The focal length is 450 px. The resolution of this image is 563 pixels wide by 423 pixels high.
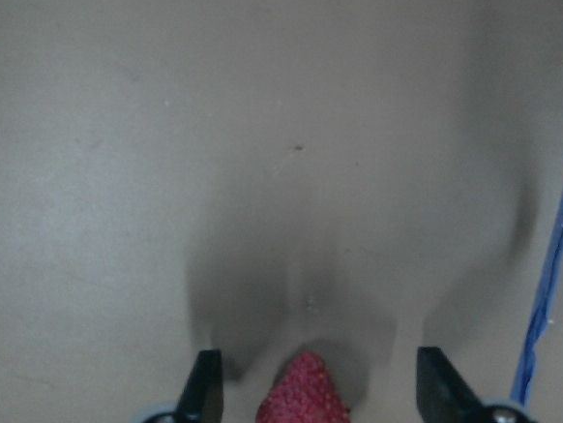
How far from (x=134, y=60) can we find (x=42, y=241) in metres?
0.062

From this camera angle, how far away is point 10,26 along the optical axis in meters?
0.121

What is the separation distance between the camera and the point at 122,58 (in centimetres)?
12.5

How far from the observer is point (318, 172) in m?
0.137

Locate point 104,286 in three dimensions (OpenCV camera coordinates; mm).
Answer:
(-56, 24, 142)

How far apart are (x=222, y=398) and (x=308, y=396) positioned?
3.2 cm

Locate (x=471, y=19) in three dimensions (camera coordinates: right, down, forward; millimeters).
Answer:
(55, -55, 128)

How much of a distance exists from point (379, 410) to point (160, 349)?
81 mm

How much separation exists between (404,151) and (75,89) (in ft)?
0.320

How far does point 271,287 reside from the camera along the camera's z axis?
0.479ft

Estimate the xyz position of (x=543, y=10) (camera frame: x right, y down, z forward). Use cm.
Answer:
(7.6, -5.8, 12.9)

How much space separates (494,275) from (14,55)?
161mm

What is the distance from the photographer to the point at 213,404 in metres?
0.134

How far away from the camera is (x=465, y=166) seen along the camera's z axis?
0.458 ft

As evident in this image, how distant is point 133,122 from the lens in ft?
0.425

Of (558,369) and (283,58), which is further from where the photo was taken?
(558,369)

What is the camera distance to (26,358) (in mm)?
147

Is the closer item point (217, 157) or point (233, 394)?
point (217, 157)

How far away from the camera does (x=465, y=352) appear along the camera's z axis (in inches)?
6.19

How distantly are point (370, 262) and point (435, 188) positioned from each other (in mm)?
31

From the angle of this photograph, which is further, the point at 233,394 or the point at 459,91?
the point at 233,394
